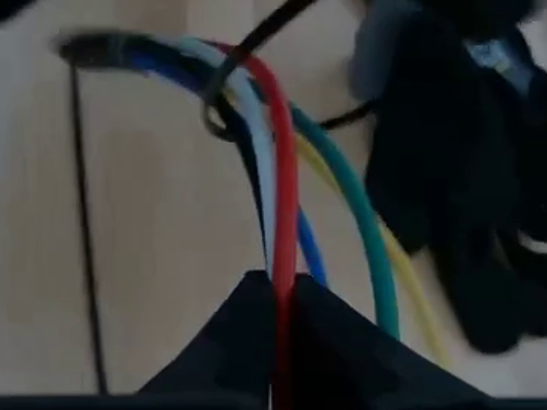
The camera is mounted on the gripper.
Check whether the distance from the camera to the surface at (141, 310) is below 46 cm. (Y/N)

Y.

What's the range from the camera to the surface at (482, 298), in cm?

27.8

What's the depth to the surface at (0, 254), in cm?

20.2

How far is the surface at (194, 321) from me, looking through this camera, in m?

0.224

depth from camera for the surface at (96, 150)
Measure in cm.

23.7

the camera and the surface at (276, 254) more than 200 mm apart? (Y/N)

N.

